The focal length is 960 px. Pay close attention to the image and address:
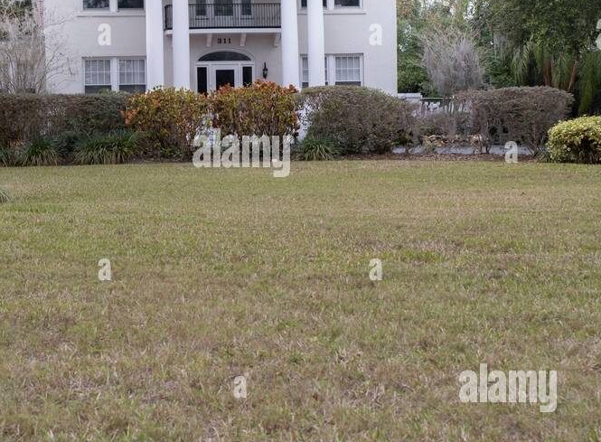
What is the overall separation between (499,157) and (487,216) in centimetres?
1108

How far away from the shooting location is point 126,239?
358 inches

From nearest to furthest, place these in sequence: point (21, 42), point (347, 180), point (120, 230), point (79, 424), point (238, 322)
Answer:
1. point (79, 424)
2. point (238, 322)
3. point (120, 230)
4. point (347, 180)
5. point (21, 42)

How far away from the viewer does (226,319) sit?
590cm

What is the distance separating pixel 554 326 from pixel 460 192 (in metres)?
8.03

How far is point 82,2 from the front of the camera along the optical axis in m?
30.0

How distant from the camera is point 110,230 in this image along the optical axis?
9.71 m

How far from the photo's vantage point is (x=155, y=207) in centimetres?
1180

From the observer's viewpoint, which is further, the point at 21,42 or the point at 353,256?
the point at 21,42

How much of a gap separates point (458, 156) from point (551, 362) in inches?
665

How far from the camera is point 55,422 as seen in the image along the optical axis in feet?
13.4

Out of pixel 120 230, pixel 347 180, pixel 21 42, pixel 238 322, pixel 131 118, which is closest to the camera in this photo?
pixel 238 322

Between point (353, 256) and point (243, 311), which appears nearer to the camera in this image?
point (243, 311)

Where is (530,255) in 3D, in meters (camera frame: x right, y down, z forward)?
(1.90, 0.28, 8.10)

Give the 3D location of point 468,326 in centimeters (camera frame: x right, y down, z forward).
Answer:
(98, 62, 573)

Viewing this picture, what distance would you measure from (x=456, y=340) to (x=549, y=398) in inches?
39.1

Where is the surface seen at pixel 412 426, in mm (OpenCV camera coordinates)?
(467, 858, 4092)

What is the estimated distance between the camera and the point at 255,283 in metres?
7.01

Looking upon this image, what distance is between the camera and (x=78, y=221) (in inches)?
407

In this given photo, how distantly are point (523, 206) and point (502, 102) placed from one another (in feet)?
35.1

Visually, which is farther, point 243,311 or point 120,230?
point 120,230

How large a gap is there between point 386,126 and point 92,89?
12085 millimetres

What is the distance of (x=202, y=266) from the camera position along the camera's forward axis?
7.65m
